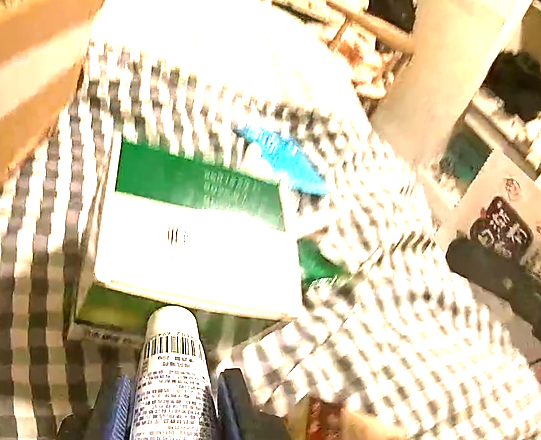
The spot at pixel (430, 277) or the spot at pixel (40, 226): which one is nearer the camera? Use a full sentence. Out of the spot at pixel (430, 277) and the spot at pixel (40, 226), closest to the camera is the spot at pixel (40, 226).
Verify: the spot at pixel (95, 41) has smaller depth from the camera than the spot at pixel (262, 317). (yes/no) no
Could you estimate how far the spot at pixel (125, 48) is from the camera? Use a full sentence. The spot at pixel (125, 48) lies at roughly 37.3 cm from the camera.
